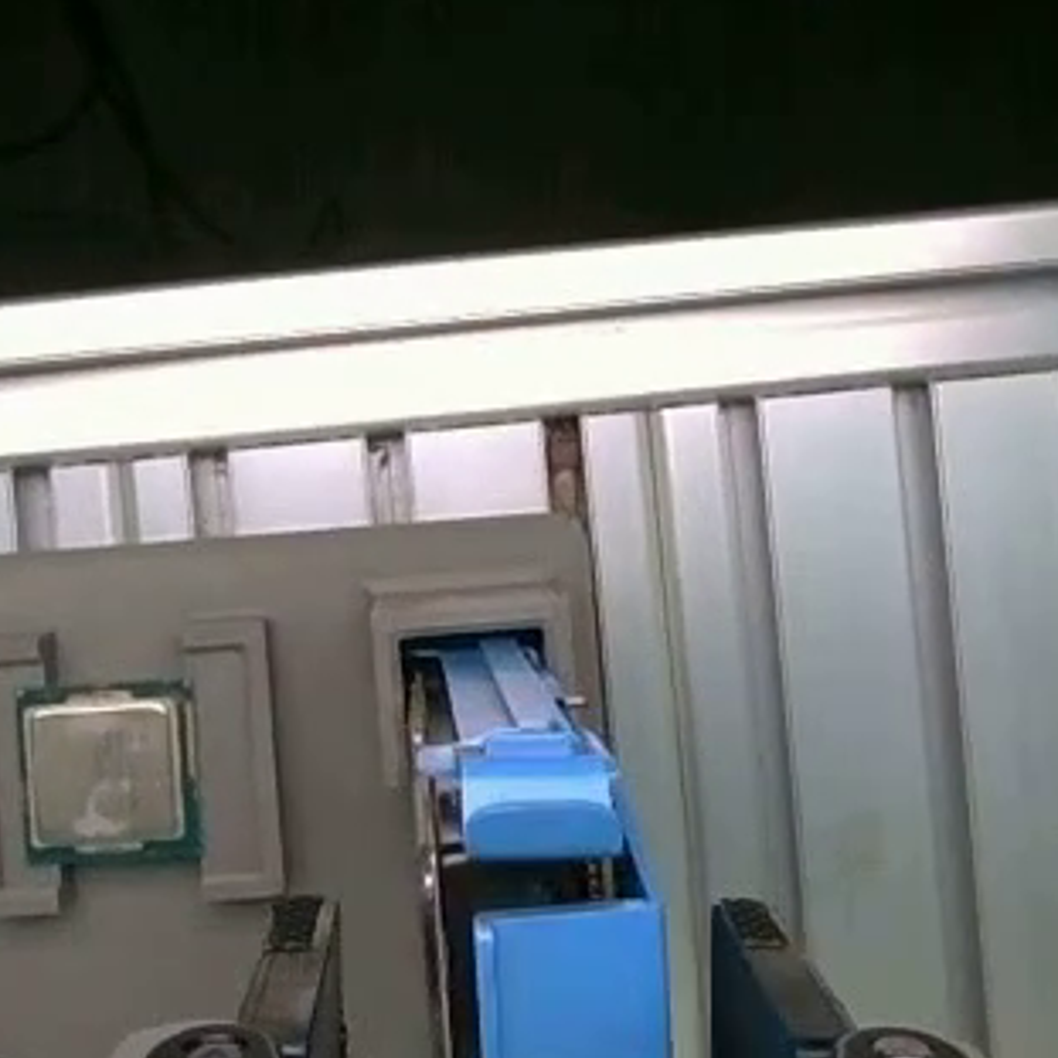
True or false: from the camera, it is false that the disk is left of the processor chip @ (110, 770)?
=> true
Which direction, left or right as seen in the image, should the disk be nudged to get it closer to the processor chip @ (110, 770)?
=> left
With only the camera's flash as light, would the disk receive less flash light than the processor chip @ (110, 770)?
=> no
